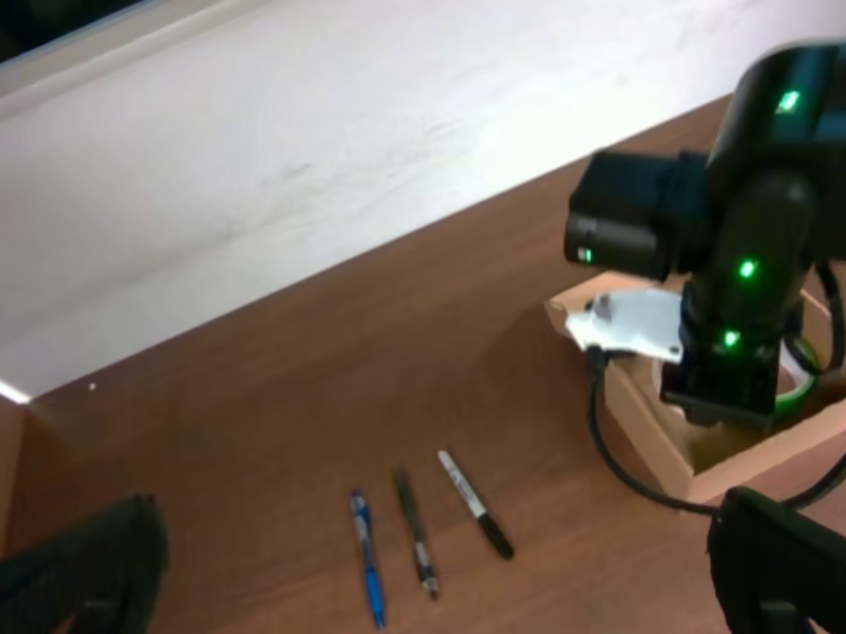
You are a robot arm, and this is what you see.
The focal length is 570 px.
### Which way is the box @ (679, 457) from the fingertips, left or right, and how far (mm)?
Right 193 mm

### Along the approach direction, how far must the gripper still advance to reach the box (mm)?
~298 mm

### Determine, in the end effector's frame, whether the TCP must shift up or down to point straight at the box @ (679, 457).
Down

